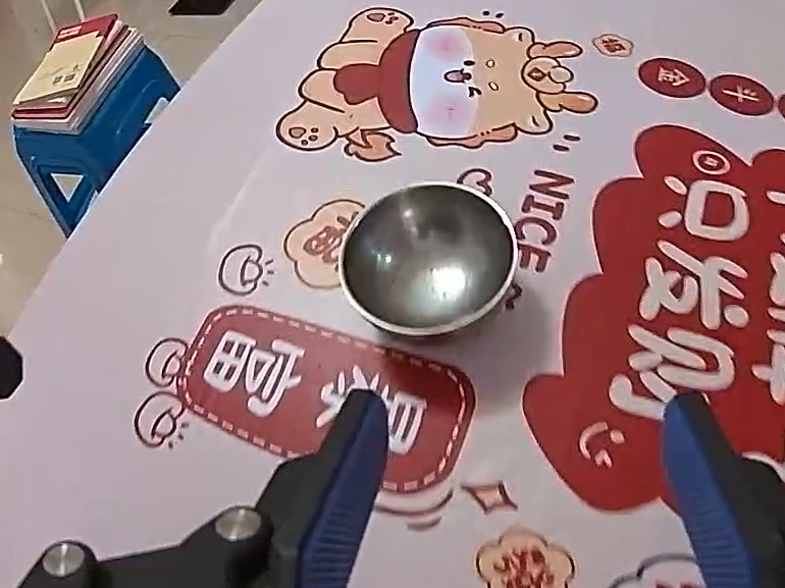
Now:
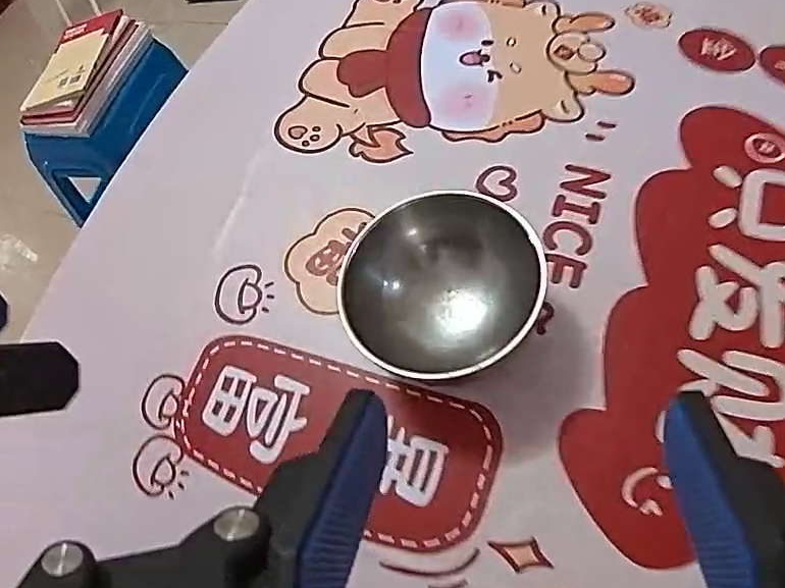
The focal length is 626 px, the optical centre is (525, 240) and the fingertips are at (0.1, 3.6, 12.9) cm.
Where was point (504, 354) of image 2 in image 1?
[480, 322]
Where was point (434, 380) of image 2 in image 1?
[419, 340]
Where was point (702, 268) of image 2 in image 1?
[651, 260]
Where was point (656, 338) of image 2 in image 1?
[609, 316]
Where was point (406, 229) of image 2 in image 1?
[402, 210]
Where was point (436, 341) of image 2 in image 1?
[422, 309]
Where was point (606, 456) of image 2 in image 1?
[564, 413]
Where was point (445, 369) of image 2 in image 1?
[430, 330]
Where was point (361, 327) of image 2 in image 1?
[357, 292]
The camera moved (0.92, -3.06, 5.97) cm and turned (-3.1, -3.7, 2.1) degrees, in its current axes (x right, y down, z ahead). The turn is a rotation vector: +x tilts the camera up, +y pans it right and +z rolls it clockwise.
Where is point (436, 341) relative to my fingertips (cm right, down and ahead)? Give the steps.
In image 1: (422, 309)
Lens distortion: small
Corrected for the turn = (422, 309) rotated by (3.1, 3.7, -2.1) degrees = (465, 277)
Parallax in y = 277 - 341 = -64 px
Pixels from centre = 277 - 240 = 37 px
Depth = (focal length * move down - pixels from centre * move ahead) / parallax = (626 * (-3.06) - 37 * 5.97) / (-64) = (-1915.56 - 220.89) / (-64) = -2136.45 / (-64) = 33.4 cm
Right of the camera = (x - centre x) * depth / focal length = (436 - 525) * 33.4 / 626 = -4.7 cm
Down from the camera = (y - centre y) * depth / focal length = (341 - 240) * 33.4 / 626 = 5.4 cm
From the fingertips = (right, down, depth) - fingertips = (-4.7, 5.4, 33.4) - (0.1, 3.6, 12.9) = (-4.8, 1.8, 20.5) cm
Would closing now pinch that exact spot? no
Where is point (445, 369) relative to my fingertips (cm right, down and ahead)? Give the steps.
In image 1: (430, 330)
Lens distortion: small
Corrected for the turn = (430, 330) rotated by (3.1, 3.7, -2.1) degrees = (474, 298)
Parallax in y = 298 - 369 = -71 px
Pixels from centre = 298 - 240 = 58 px
Depth = (focal length * move down - pixels from centre * move ahead) / parallax = (626 * (-3.06) - 58 * 5.97) / (-71) = (-1915.56 - 346.26) / (-71) = -2261.82 / (-71) = 31.9 cm
Right of the camera ~ -4.2 cm
Down from the camera ~ 6.7 cm
From the fingertips = (right, down, depth) - fingertips = (-4.2, 6.7, 31.9) - (0.1, 3.6, 12.9) = (-4.3, 3.1, 19.0) cm
Would closing now pinch that exact spot? no
